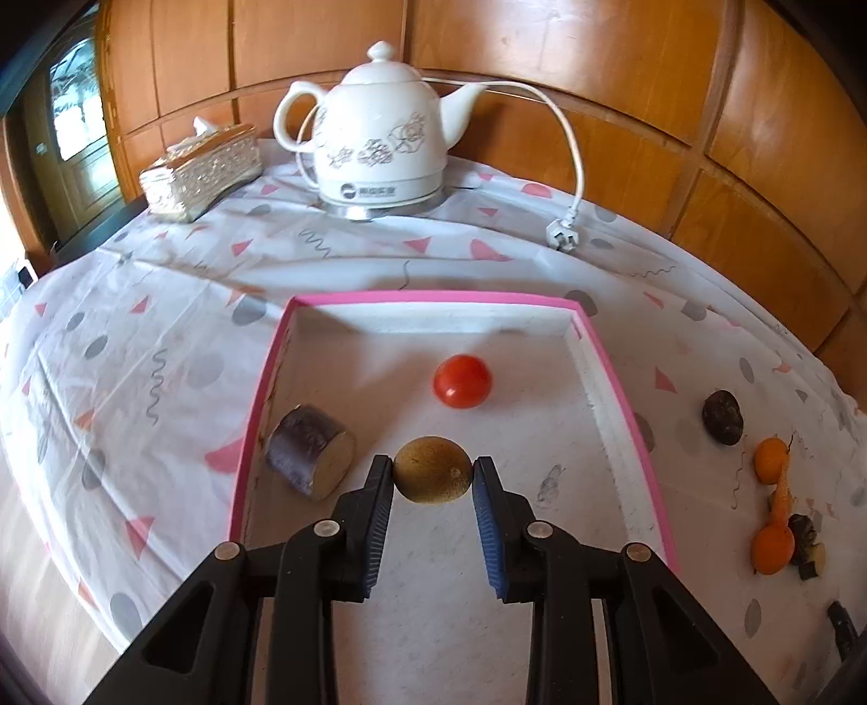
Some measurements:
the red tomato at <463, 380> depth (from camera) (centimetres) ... 16
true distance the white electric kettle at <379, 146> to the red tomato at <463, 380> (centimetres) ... 24
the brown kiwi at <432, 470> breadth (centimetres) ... 3
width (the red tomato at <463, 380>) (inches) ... 1
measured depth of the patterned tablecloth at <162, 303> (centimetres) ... 22
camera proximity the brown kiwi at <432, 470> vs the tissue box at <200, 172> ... brown kiwi
